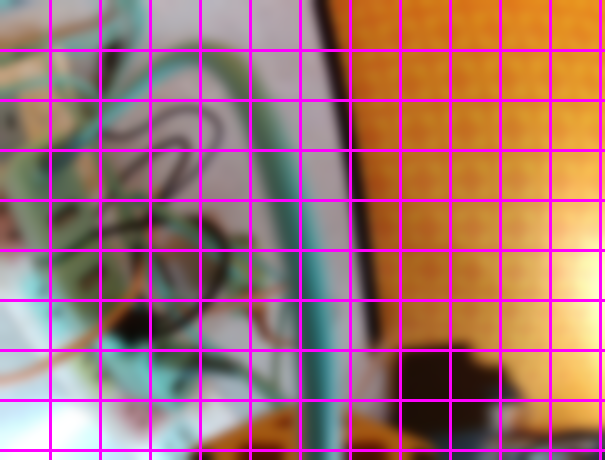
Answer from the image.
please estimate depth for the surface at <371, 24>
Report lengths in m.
about 0.426 m

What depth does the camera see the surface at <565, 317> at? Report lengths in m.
about 0.413 m

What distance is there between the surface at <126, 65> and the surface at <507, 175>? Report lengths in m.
about 0.477 m

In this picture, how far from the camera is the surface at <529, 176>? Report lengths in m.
about 0.390 m

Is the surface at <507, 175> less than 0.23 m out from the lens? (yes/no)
no

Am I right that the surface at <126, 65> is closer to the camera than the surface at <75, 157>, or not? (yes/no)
no

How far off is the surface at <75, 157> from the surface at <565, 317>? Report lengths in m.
about 0.644 m

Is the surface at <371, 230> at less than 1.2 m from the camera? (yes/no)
yes

